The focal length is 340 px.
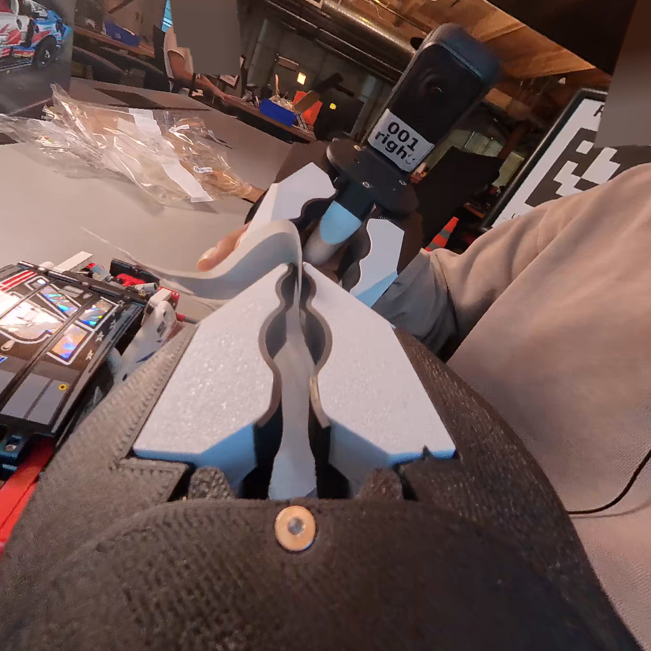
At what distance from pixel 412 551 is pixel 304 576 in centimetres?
1.6

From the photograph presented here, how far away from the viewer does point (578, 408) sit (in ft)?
0.805

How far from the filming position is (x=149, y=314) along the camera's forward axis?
8.85 inches

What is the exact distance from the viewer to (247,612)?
4.5cm

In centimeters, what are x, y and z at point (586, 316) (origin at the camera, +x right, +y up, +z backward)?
(19.1, 0.9, -27.0)

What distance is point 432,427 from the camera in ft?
0.241

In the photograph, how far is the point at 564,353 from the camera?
27.0 centimetres

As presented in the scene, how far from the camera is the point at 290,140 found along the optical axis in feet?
8.570

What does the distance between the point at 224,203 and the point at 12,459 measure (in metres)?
0.561

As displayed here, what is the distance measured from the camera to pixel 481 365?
1.081ft

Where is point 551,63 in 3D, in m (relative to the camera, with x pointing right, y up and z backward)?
(3.158, 3.736, -4.773)

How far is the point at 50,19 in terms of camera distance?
443mm

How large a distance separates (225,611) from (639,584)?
23.1cm

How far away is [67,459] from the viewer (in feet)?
0.201

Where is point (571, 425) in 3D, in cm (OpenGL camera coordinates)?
(15.8, -6.3, -24.3)

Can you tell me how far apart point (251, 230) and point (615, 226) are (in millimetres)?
314

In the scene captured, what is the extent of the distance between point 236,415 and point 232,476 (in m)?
0.012

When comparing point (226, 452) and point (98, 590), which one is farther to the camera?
point (226, 452)

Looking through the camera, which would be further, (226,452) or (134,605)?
(226,452)

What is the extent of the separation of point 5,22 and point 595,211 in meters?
0.752
